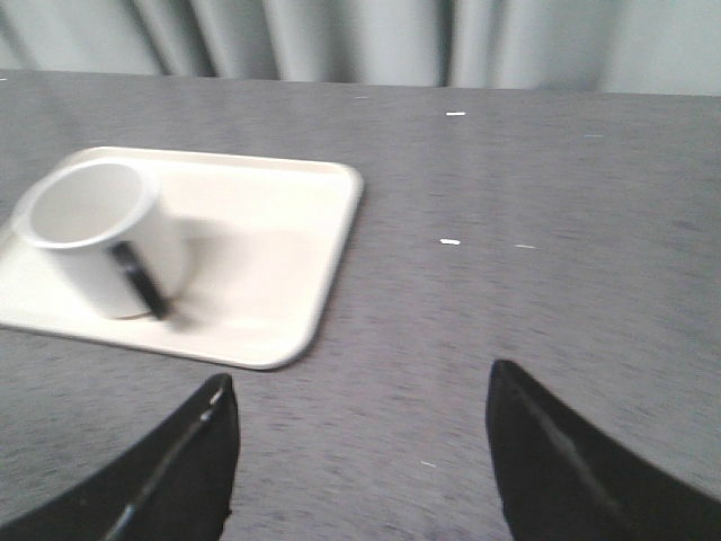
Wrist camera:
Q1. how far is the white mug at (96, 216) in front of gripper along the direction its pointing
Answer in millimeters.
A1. Ignoring sideways offset, the white mug at (96, 216) is ahead of the fingertips along the gripper's pointing direction by 310 millimeters.

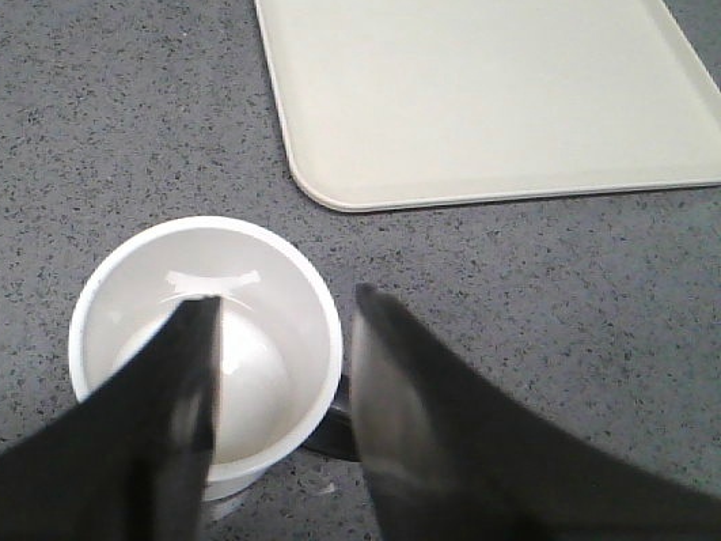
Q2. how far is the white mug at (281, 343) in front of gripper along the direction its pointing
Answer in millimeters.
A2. Ignoring sideways offset, the white mug at (281, 343) is ahead of the fingertips along the gripper's pointing direction by 158 millimeters.

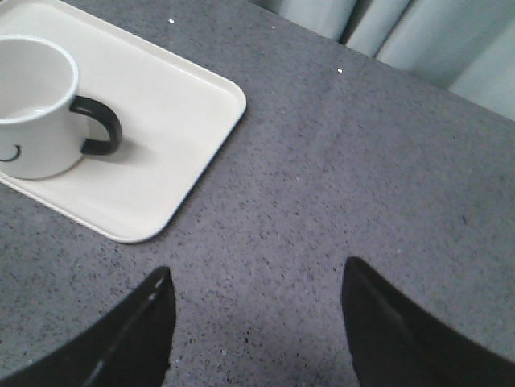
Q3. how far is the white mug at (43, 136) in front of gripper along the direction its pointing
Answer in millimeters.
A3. Ignoring sideways offset, the white mug at (43, 136) is ahead of the fingertips along the gripper's pointing direction by 210 millimeters.

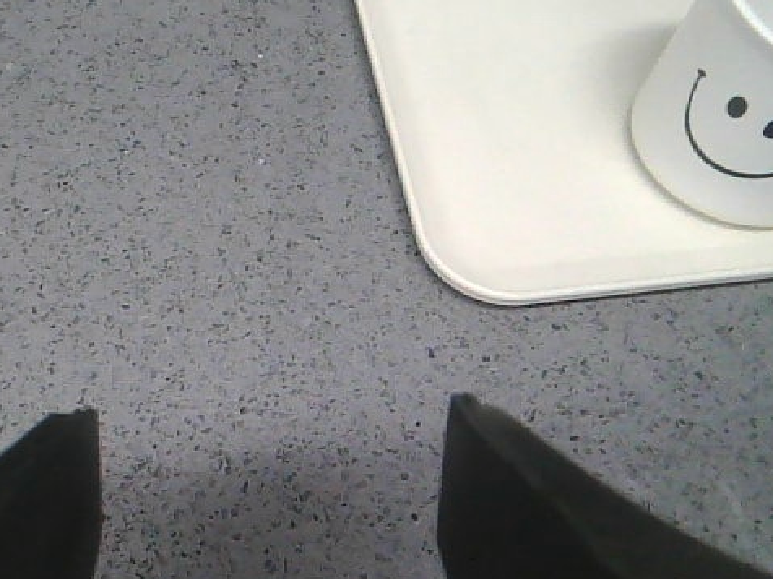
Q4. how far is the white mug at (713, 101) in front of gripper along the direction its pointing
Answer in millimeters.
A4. Ignoring sideways offset, the white mug at (713, 101) is ahead of the fingertips along the gripper's pointing direction by 202 millimeters.

